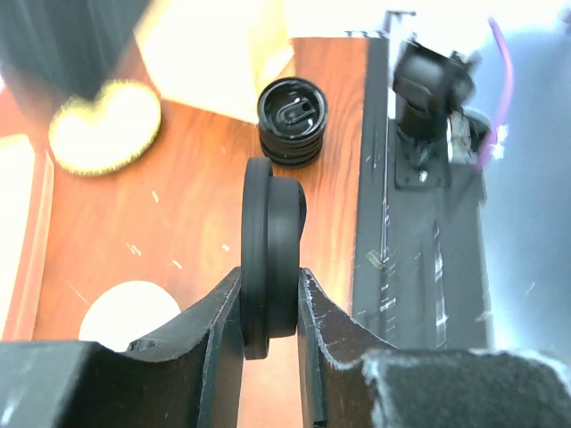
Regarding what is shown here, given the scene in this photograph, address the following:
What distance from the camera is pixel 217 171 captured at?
51.2 cm

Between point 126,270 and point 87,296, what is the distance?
0.055 meters

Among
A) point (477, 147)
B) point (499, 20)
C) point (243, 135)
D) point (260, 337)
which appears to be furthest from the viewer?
point (499, 20)

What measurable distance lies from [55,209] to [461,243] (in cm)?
56.1

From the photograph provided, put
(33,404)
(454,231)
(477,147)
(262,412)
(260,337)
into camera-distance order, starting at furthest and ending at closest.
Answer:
(477,147) > (454,231) > (262,412) > (260,337) > (33,404)

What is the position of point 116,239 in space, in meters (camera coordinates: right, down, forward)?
(-0.238, 0.031, 0.472)

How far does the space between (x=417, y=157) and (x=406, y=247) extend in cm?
12.9

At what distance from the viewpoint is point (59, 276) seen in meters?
0.452

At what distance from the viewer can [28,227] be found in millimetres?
468

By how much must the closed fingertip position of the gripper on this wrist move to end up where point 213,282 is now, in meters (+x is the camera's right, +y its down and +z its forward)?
(-0.087, 0.056, 0.279)

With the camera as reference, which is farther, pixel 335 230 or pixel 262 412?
pixel 335 230

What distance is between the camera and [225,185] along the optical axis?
0.498 meters

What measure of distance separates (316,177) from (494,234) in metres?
0.236

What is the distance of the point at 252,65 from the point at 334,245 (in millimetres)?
260

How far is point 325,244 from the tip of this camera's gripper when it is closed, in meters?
0.295

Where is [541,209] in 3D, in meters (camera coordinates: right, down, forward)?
(0.311, -0.010, 0.427)

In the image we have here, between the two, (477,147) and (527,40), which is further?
(527,40)

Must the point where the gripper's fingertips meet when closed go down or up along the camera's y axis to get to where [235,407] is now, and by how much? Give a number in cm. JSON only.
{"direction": "down", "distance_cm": 3.9}

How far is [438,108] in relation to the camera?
0.406 m

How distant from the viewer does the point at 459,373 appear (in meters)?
0.032

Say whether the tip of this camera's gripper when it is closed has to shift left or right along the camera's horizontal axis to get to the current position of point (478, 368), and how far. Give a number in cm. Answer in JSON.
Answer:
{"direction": "right", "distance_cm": 2.6}

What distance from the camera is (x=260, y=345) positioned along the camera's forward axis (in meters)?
0.125

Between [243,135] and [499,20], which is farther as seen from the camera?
[499,20]

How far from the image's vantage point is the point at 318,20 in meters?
0.676

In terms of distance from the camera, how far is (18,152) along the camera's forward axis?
1.753 ft

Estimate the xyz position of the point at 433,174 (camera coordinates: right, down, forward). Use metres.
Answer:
(0.188, -0.056, 0.460)

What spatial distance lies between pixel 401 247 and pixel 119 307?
1.039ft
